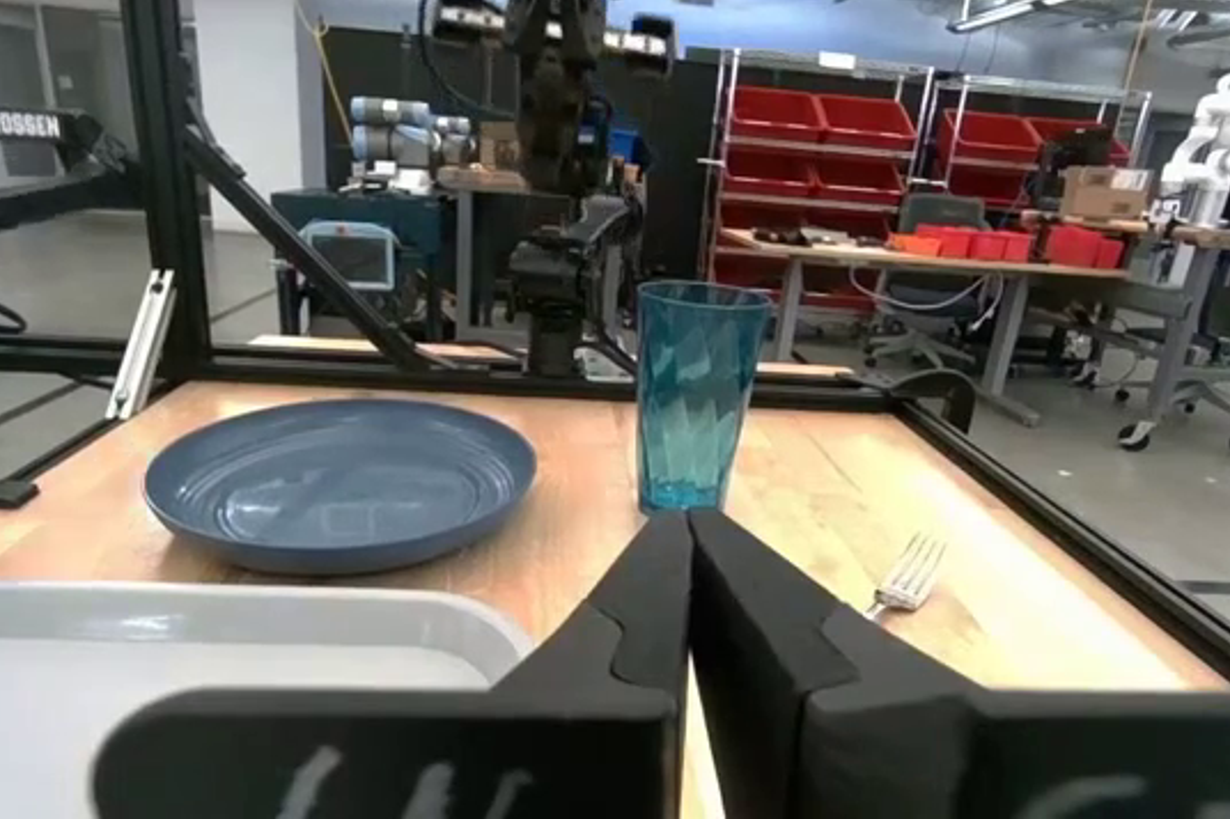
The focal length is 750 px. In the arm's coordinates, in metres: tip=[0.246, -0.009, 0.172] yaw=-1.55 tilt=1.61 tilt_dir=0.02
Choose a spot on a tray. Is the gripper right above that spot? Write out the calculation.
Tray: at (17, 666)
Going straight down, the gripper lands: below the image
Error right in the image ≈ -0.262 m
Error up in the image ≈ 0.179 m
Image right, in the arm's axes = (cos(yaw), sin(yaw)) = (cos(-1.55), sin(-1.55)) = (0.021, -1.000)
Image up, in the arm's axes = (-sin(yaw), cos(yaw)) = (1.000, 0.021)
Move = error right × image right + error up × image up = -0.262 × (0.021, -1.000) + 0.179 × (1.000, 0.021) = (0.173, 0.266) m
Goal = tip + move = (0.246, -0.009) + (0.173, 0.266) = (0.419, 0.257) m
Length of the move = √(0.173² + 0.266²) = 0.317 m
Lined up (within 0.02 m)? 0.317 ≥ 0.02, so no
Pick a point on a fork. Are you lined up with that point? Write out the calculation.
Fork: at (905, 590)
Going straight down, the gripper lands: below the image
Error right in the image ≈ 0.178 m
Error up in the image ≈ 0.290 m
Image right, in the arm's axes = (cos(yaw), sin(yaw)) = (cos(-1.55), sin(-1.55)) = (0.021, -1.000)
Image up, in the arm's axes = (-sin(yaw), cos(yaw)) = (1.000, 0.021)
Move = error right × image right + error up × image up = 0.178 × (0.021, -1.000) + 0.290 × (1.000, 0.021) = (0.294, -0.172) m
Goal = tip + move = (0.246, -0.009) + (0.294, -0.172) = (0.540, -0.181) m
Length of the move = √(0.294² + (-0.172)²) = 0.341 m
Lined up (within 0.02 m)? 0.341 ≥ 0.02, so no
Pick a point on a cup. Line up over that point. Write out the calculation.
Cup: at (705, 322)
Going straight down, the gripper lands: below the image
Error right in the image ≈ 0.051 m
Error up in the image ≈ 0.357 m
Image right, in the arm's axes = (cos(yaw), sin(yaw)) = (cos(-1.55), sin(-1.55)) = (0.021, -1.000)
Image up, in the arm's axes = (-sin(yaw), cos(yaw)) = (1.000, 0.021)
Move = error right × image right + error up × image up = 0.051 × (0.021, -1.000) + 0.357 × (1.000, 0.021) = (0.358, -0.044) m
Goal = tip + move = (0.246, -0.009) + (0.358, -0.044) = (0.604, -0.053) m
Length of the move = √(0.358² + (-0.044)²) = 0.361 m
Lined up before moving (within 0.02 m)? 0.361 ≥ 0.02, so no
